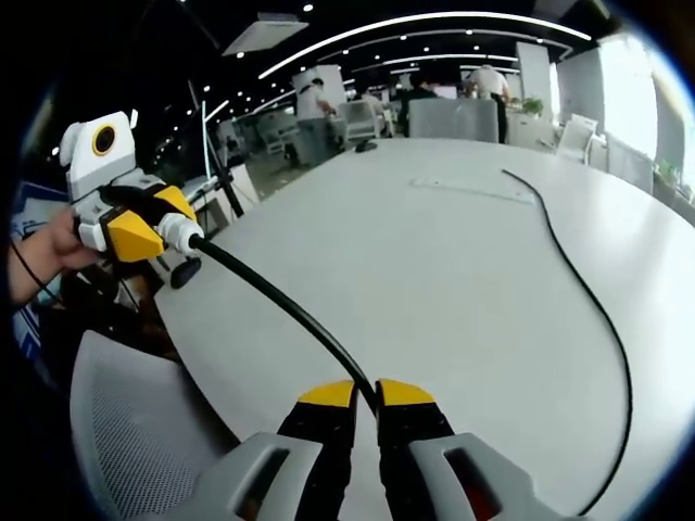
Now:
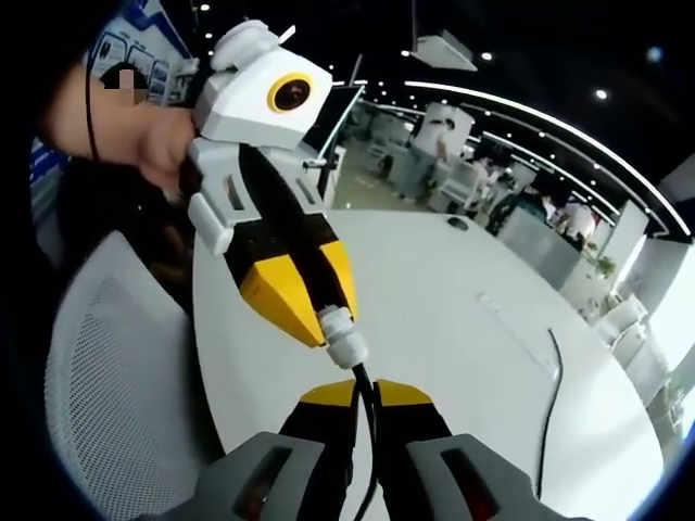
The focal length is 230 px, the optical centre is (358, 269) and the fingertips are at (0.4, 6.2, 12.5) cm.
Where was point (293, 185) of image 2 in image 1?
[137, 183]
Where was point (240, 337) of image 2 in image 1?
[217, 342]
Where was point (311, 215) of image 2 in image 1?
[148, 188]
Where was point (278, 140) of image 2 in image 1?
[118, 170]
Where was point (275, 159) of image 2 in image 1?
[122, 181]
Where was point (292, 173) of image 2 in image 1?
[136, 180]
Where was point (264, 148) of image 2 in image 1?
[113, 181]
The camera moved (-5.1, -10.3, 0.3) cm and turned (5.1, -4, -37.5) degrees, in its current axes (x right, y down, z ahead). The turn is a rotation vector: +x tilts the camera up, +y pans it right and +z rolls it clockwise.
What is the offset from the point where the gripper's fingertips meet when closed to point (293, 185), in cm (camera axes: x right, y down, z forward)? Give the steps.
Match in image 1: (137, 183)
Lens distortion: too large to triangulate
Estimated depth ≈ 13.6 cm
Right of the camera ≈ -4.1 cm
Down from the camera ≈ -5.4 cm
Offset = (right, down, depth) - fingertips = (-4.1, -5.4, 13.6) - (0.4, 6.2, 12.5) = (-4.5, -11.6, 1.1) cm
Would closing now pinch that exact spot? no
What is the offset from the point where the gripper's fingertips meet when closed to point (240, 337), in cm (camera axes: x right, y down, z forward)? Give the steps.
Match in image 1: (217, 342)
Lens distortion: too large to triangulate
Estimated depth ≈ 27.9 cm
Right of the camera ≈ -16.3 cm
Down from the camera ≈ 9.3 cm
Offset = (right, down, depth) - fingertips = (-16.3, 9.3, 27.9) - (0.4, 6.2, 12.5) = (-16.7, 3.1, 15.4) cm
Would closing now pinch that exact spot? no
